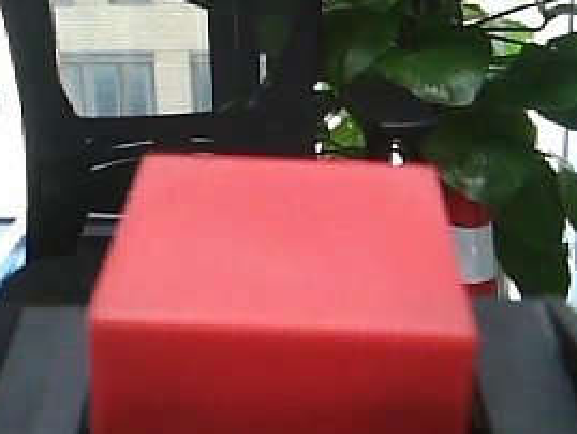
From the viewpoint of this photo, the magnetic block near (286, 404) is 9 centimeters away.
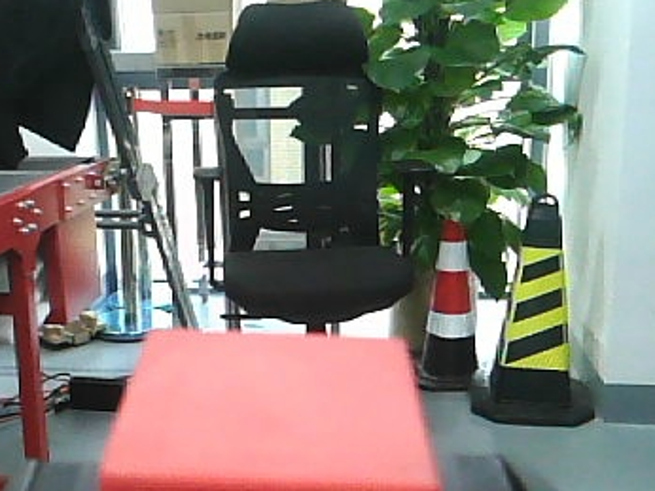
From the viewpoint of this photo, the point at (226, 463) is 9 centimeters away.
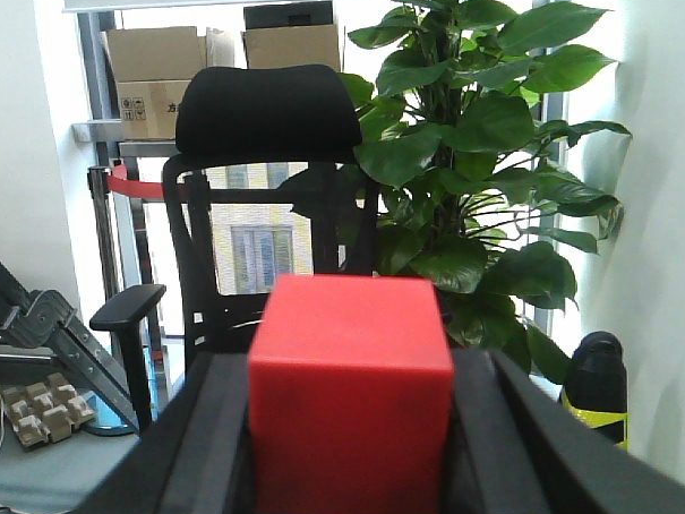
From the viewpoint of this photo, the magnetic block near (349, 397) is 8 centimeters away.
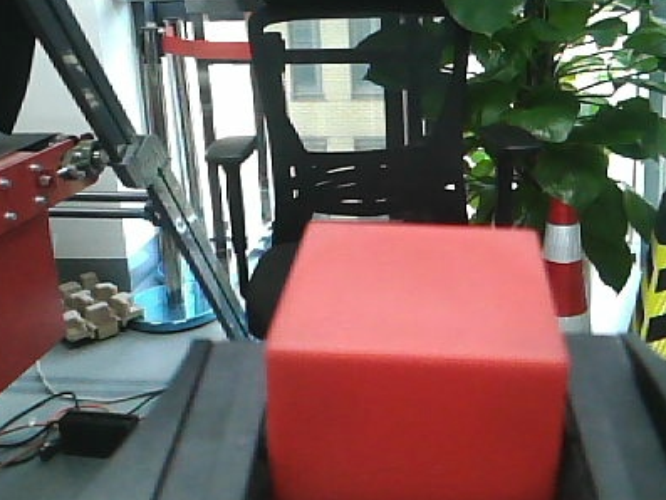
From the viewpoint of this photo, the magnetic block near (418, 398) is 9 centimeters away.
